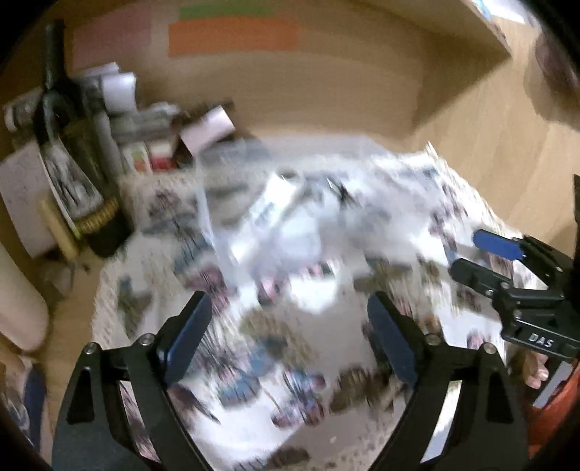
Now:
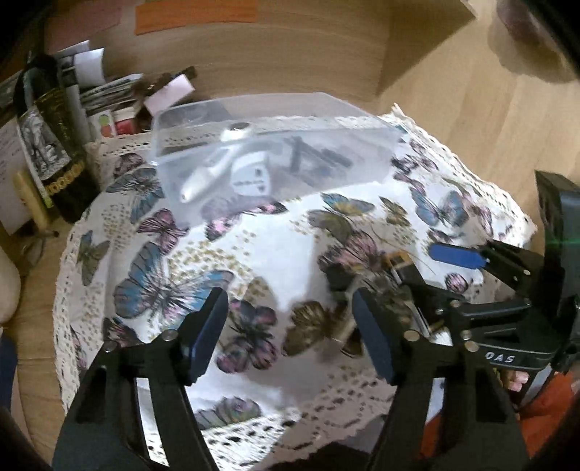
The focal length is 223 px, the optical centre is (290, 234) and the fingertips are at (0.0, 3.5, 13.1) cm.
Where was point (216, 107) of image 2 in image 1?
[256, 146]
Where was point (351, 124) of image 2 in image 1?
[389, 167]
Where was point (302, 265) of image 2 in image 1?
[348, 332]
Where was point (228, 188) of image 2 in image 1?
[275, 246]
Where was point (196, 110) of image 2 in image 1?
[236, 150]
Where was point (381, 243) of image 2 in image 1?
[416, 306]
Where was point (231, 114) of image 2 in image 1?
[272, 155]
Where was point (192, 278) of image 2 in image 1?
[248, 346]
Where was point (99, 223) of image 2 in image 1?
[138, 270]
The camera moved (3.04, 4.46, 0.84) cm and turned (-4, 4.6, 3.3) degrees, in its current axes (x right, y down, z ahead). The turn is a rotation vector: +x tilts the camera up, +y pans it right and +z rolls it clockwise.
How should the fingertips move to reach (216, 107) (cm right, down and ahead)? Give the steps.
Same point in image 1: (256, 146)
Lens distortion: too large to triangulate
Depth ~ 25.3 cm
Right of the camera ~ -9.9 cm
Down from the camera ~ -17.1 cm
From the fingertips = (right, down, depth) - fingertips = (-9.9, -17.1, 25.3) - (0.0, 3.5, 13.1) = (-9.9, -20.6, 12.2) cm
Between the fingers? no
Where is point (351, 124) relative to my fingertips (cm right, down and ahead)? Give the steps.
Same point in image 1: (389, 167)
Lens distortion: too large to triangulate
Depth ~ 28.0 cm
Right of the camera ~ 8.7 cm
Down from the camera ~ -15.6 cm
From the fingertips = (right, down, depth) - fingertips = (8.7, -15.6, 28.0) - (0.0, 3.5, 13.1) = (8.7, -19.1, 14.9) cm
Between the fingers? no
